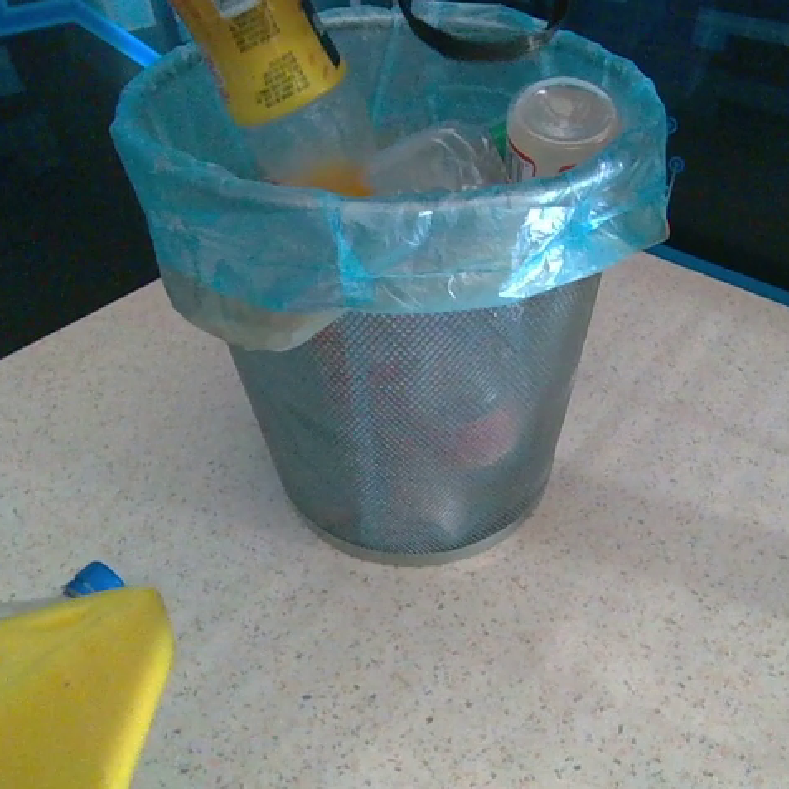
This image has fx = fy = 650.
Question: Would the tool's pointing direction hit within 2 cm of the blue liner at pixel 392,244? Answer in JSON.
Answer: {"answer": false}

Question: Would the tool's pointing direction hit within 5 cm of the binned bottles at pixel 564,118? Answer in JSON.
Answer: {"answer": false}

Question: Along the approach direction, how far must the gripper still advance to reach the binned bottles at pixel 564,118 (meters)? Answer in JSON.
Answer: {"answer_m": 0.282}

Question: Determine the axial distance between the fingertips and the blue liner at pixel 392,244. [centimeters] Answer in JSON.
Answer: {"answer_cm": 16.3}

